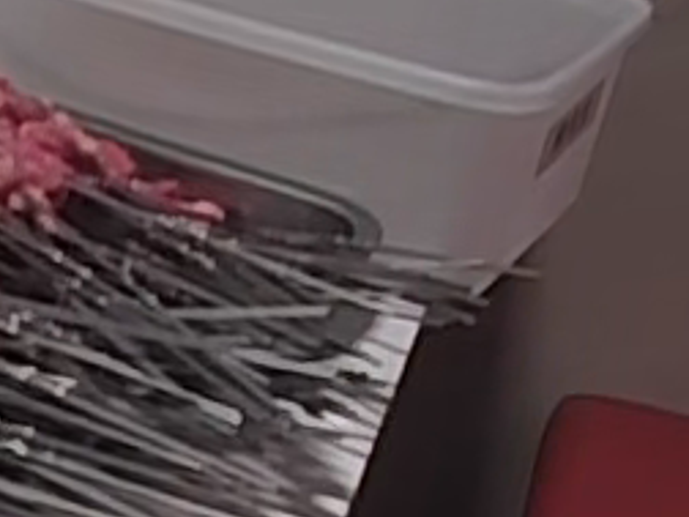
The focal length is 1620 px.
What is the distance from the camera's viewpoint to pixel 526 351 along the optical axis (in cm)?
143.9

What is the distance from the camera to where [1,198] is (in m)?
0.641

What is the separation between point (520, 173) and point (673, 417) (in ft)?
2.480

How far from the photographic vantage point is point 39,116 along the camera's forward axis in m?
0.729

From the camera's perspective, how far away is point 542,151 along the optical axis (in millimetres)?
826

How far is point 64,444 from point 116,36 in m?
0.347

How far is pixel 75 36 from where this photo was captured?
843 millimetres

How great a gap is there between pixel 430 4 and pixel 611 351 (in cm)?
41.0

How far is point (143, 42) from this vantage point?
2.720ft

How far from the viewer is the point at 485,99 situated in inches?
30.48

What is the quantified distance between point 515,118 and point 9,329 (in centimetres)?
30.2

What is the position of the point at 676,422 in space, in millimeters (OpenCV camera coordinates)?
(306, 152, 1530)

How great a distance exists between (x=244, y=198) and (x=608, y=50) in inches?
7.81

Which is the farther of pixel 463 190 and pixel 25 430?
pixel 463 190

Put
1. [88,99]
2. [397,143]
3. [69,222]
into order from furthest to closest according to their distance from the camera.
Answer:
[88,99], [397,143], [69,222]

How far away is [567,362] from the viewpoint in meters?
1.437

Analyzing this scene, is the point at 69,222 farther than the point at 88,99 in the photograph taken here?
No

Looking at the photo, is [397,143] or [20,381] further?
[397,143]

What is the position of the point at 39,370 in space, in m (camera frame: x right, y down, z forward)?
(-0.106, 0.039, 0.560)

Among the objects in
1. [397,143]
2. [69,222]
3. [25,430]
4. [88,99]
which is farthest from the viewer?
[88,99]

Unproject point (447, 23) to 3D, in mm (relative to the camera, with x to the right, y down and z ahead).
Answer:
(69, -161, 1120)

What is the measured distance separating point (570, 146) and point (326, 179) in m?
0.138

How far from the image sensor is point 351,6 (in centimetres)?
114.3
